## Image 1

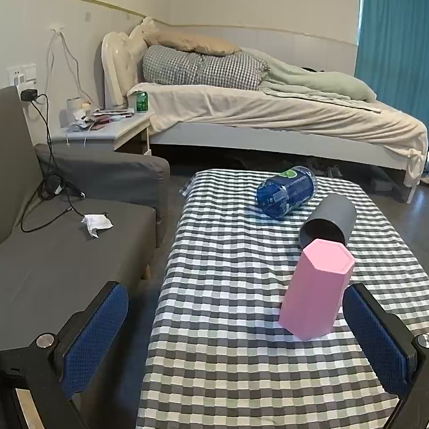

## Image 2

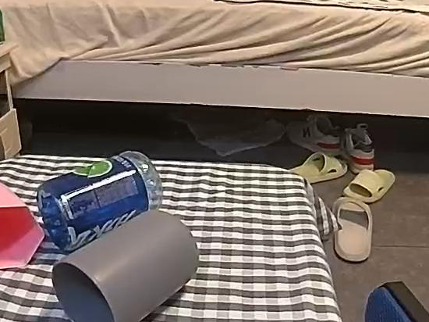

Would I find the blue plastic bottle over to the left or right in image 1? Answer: right
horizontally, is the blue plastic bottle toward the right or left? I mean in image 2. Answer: left
